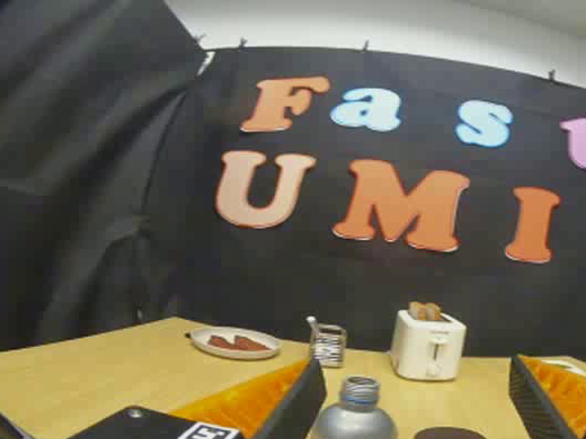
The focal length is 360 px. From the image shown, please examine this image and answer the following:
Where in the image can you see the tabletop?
(110, 372)

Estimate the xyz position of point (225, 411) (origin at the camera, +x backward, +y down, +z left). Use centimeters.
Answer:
(-9.7, 6.5, 2.6)

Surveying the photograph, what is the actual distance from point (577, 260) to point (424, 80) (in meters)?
0.733

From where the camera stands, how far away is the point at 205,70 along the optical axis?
1.093 meters

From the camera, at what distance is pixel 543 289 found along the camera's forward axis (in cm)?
74.5

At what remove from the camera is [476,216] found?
2.698ft

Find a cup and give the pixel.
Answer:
[327,343]

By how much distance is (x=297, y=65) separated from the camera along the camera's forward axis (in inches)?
40.76

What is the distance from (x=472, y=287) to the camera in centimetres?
79.1

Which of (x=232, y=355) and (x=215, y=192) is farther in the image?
(x=215, y=192)

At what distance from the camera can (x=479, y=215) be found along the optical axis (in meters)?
0.821

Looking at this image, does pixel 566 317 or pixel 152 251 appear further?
pixel 152 251

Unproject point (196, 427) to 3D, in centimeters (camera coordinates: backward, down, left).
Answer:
(-7.8, 5.9, 3.0)

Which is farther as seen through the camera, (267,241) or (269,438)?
(267,241)

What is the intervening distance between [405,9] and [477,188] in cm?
118.9

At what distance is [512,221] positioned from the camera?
2.619 feet

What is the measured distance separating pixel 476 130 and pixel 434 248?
0.396 metres

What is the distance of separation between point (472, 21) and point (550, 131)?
955mm

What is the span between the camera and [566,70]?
1.222 meters
